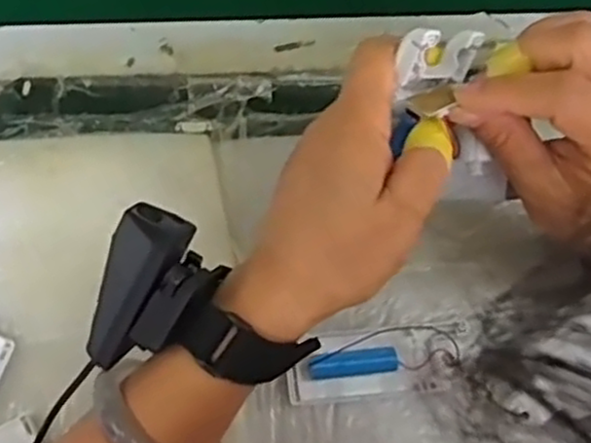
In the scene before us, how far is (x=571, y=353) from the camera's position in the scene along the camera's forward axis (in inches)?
15.93

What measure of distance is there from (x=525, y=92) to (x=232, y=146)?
0.663 feet

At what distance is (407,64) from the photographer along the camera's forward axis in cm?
30.3

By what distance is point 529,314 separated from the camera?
16.21 inches

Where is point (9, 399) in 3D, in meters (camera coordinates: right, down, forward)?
(-0.158, 0.098, 0.381)

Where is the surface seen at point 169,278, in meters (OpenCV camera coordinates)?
(-0.053, 0.024, 0.292)

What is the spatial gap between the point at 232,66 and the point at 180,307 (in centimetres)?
22.4

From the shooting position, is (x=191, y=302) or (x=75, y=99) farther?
(x=75, y=99)

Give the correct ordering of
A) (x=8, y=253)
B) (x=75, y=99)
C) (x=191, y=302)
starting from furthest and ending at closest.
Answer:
(x=75, y=99), (x=8, y=253), (x=191, y=302)

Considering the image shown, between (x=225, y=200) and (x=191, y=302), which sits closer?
(x=191, y=302)

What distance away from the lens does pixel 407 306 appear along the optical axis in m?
0.43

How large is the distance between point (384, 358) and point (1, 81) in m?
0.30

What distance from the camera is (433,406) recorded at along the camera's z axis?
40.4 centimetres

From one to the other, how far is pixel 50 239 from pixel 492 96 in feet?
0.85

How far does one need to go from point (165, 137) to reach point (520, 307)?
0.23 meters

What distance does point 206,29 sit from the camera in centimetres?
47.8

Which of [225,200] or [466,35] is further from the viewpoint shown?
[225,200]

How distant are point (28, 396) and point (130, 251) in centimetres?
14.6

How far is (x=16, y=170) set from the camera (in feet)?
1.38

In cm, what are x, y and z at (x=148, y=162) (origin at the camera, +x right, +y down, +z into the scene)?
(-9.3, -3.7, 43.7)

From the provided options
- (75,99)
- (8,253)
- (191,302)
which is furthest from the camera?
(75,99)

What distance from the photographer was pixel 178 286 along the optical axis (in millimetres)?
293

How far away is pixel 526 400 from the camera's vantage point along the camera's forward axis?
406 millimetres
